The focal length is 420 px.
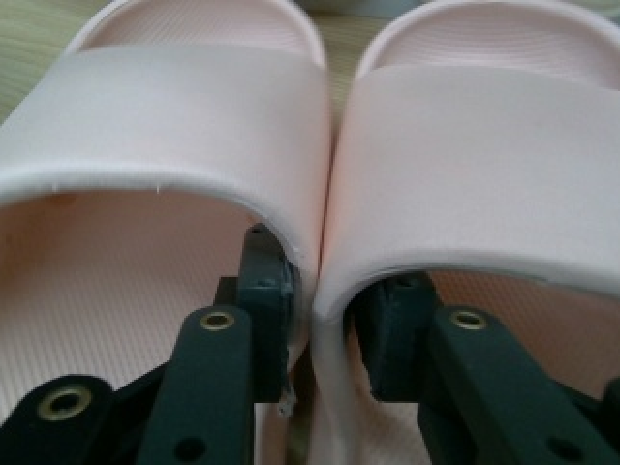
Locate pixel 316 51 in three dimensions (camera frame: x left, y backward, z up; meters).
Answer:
(-0.003, -0.180, 0.078)

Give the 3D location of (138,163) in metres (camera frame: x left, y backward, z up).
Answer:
(0.034, -0.081, 0.014)

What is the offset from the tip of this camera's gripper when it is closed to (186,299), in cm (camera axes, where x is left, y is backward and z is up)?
(4.8, -4.2, -1.9)

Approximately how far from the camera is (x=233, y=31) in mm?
178

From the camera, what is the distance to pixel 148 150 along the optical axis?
0.275ft

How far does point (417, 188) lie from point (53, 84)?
94mm

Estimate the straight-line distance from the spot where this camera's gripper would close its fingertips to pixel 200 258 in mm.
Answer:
67

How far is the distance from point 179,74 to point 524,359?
0.100m

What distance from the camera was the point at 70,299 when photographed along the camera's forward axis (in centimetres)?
14.3

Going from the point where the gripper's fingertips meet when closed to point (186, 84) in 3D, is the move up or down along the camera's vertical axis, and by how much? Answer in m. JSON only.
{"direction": "up", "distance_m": 0.044}

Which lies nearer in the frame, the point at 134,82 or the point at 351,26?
the point at 134,82

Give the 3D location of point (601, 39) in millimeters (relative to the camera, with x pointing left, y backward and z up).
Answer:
(-93, -140, 62)

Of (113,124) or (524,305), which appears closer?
(113,124)

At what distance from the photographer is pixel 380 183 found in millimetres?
92

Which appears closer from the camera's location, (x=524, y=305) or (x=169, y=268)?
(x=524, y=305)

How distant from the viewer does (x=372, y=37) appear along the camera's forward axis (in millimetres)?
199

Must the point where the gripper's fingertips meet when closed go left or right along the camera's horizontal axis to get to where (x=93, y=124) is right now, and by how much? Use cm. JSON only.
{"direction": "left", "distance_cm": 4.9}

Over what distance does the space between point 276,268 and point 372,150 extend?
1.51 inches

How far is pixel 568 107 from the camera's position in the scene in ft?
0.340

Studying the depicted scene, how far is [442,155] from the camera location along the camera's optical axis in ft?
0.301

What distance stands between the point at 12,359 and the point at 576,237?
0.147 metres

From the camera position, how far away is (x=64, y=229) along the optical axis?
6.06 inches

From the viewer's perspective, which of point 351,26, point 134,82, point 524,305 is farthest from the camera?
point 351,26

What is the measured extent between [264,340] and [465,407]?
3.6cm

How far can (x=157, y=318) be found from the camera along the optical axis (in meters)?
0.149

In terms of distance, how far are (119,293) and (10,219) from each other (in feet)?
0.149

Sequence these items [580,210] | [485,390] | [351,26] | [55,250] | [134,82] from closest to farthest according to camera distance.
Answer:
[485,390], [580,210], [134,82], [55,250], [351,26]
